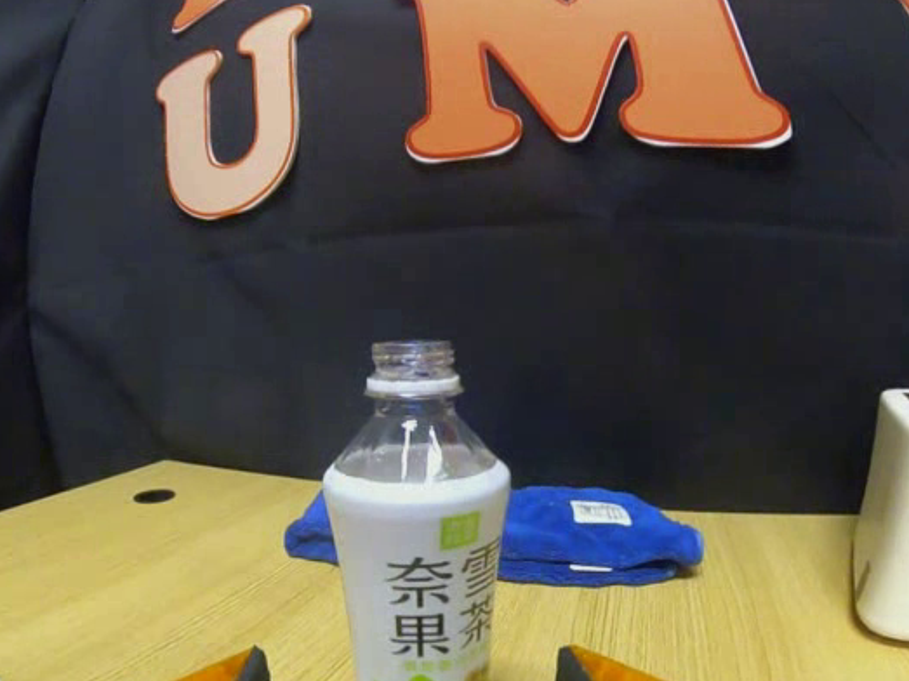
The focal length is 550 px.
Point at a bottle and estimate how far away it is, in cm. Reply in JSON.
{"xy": [412, 478], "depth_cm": 13.9}
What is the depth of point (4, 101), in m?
0.56
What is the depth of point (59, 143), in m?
0.64
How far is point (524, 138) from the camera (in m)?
0.39
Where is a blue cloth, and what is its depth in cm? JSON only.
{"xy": [590, 525], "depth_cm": 38.6}
